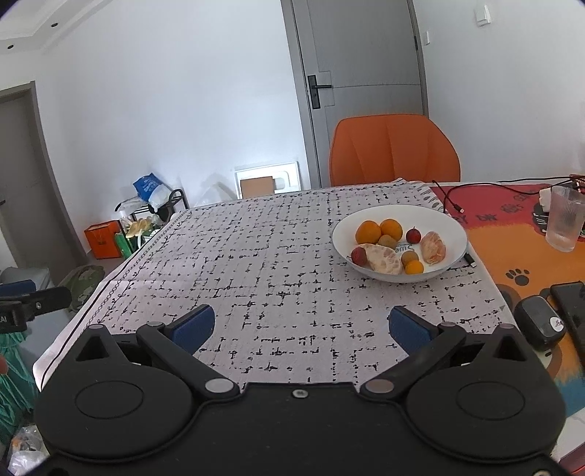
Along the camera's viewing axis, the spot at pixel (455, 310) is 29 centimeters out.
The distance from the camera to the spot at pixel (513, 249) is 36 centimeters.
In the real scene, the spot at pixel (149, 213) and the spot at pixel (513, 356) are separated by 235 centimeters, point to point.
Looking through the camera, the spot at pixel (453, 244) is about 36 centimeters away.
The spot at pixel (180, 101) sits 169 centimeters from the camera.
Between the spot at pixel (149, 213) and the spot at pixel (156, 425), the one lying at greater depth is the spot at pixel (149, 213).
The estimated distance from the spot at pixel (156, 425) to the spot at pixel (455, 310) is 33 centimeters.
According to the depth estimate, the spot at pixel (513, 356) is 6 centimeters from the camera.
